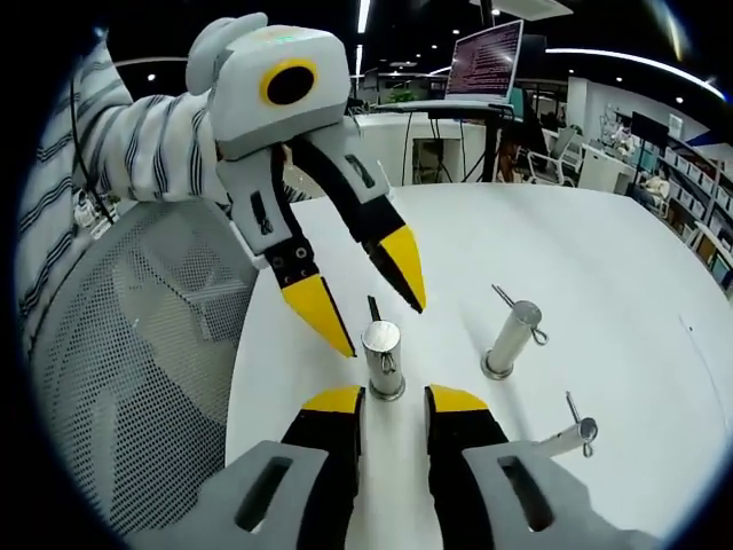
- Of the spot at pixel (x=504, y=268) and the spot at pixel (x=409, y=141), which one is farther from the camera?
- Of the spot at pixel (x=409, y=141) and the spot at pixel (x=504, y=268), the camera is farther from the spot at pixel (x=409, y=141).
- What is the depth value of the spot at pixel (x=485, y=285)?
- Relative to the camera, the spot at pixel (x=485, y=285) sits at a depth of 23.2 centimetres.
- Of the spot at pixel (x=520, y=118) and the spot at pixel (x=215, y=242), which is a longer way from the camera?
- Of the pair the spot at pixel (x=520, y=118) and the spot at pixel (x=215, y=242), the one farther out is the spot at pixel (x=520, y=118).
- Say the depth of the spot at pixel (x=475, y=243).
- The camera sees the spot at pixel (x=475, y=243) at a depth of 28.8 centimetres.
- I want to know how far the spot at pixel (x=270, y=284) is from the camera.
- The depth at the spot at pixel (x=270, y=284) is 25.4 centimetres.
